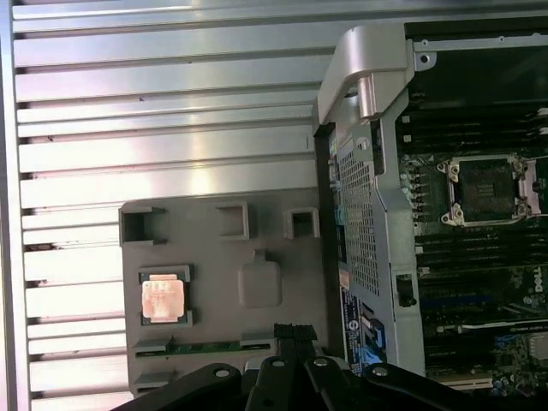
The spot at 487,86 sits 305 mm from the camera.
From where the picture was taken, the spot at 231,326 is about 364 mm away.
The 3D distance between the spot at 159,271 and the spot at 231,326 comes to 96 mm.
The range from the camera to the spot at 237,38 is 383 mm.
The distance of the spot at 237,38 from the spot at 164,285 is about 285 mm.
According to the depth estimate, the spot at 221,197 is 369 mm from the camera.
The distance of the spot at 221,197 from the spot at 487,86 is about 278 mm.
